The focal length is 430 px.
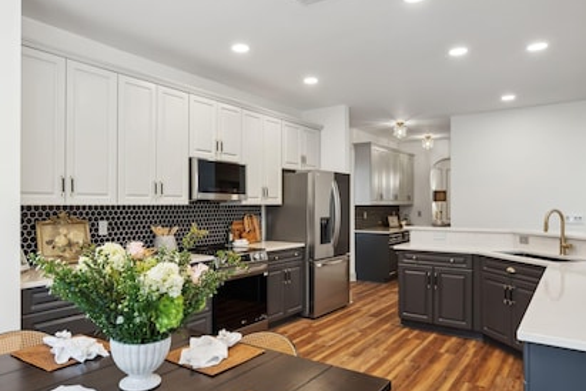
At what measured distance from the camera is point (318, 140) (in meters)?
5.85

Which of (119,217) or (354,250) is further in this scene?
(354,250)

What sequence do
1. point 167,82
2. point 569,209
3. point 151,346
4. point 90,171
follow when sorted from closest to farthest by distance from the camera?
point 151,346 < point 90,171 < point 167,82 < point 569,209

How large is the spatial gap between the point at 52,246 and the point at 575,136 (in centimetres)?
601

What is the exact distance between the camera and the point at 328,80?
464cm

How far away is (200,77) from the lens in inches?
177

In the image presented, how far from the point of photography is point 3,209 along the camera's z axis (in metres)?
2.20

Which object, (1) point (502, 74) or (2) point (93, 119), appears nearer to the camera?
(2) point (93, 119)

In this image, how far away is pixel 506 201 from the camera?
604 centimetres

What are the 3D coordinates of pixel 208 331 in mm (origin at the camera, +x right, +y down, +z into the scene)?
(-736, 1186, 3657)

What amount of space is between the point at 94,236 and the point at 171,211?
2.80ft

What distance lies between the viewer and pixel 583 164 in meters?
5.53

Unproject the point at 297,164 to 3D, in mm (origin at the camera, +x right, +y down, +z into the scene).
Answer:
(44, -379, 5375)

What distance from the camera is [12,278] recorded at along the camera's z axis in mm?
2241

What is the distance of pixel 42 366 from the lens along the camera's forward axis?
1.48 meters

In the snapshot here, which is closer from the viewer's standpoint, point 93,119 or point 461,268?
point 93,119

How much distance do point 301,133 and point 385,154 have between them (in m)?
2.84

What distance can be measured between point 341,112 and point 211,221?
2380 mm

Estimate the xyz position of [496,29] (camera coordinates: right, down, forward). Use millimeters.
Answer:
(1536, -1253, 3347)

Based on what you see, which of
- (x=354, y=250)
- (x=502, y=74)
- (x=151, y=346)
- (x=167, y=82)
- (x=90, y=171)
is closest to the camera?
(x=151, y=346)

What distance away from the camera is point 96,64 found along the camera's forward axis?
318 centimetres

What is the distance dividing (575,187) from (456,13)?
3673mm

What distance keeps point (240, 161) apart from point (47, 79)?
2.01m
